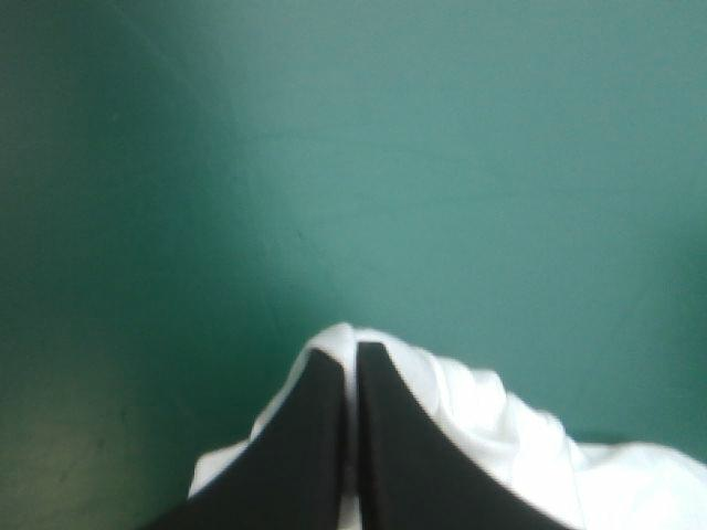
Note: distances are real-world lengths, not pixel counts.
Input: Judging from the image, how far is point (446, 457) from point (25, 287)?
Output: 22.7 cm
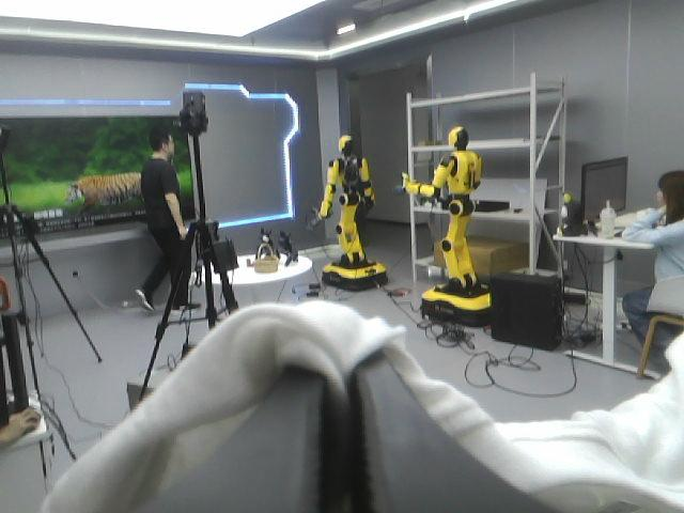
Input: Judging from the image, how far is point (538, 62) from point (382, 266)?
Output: 238.6 cm
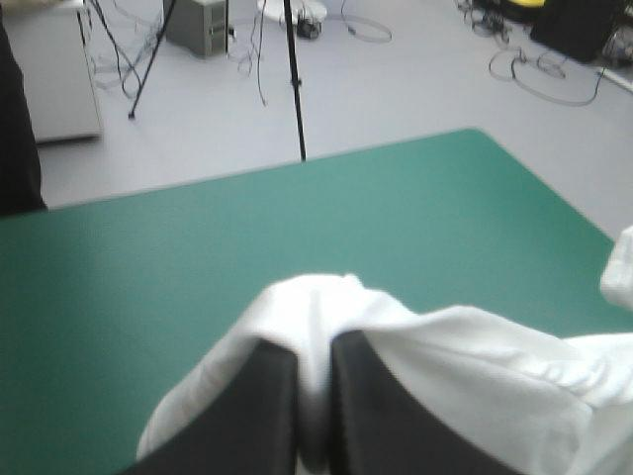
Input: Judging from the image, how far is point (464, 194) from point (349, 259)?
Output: 28.0 cm
